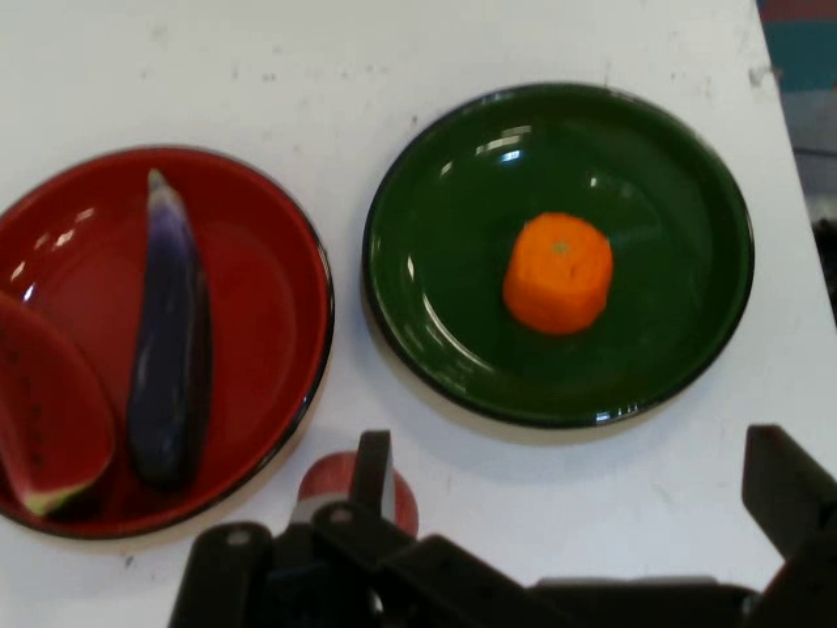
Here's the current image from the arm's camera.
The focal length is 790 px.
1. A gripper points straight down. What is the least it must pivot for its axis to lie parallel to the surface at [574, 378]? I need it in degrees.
84
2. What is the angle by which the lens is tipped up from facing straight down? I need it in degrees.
24
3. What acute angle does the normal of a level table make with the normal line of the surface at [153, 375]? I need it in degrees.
2
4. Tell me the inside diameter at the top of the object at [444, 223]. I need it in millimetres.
219
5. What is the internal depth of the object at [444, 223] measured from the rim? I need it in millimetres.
28
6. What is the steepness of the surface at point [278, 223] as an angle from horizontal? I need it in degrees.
49
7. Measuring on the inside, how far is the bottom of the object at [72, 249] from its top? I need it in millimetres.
34
